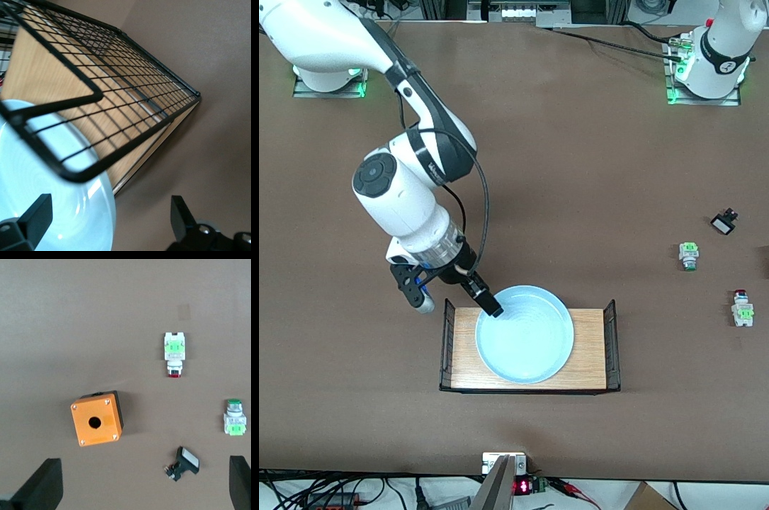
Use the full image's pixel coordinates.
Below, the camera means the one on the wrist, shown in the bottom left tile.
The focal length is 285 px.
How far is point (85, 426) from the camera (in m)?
0.49
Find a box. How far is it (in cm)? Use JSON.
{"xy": [96, 419], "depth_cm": 50.1}
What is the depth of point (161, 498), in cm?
57.3
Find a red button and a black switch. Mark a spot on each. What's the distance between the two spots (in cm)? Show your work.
Red button: at (175, 352), depth: about 51.4 cm
Black switch: at (183, 464), depth: about 53.1 cm
Gap in the image plane: about 21.0 cm
Depth gap = 53.1 - 51.4 = 1.7 cm
Total distance = sqrt(gap in the image plane^2 + depth gap^2) = sqrt(21.0^2 + 1.7^2) = 21.1 cm
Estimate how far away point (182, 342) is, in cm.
51.4
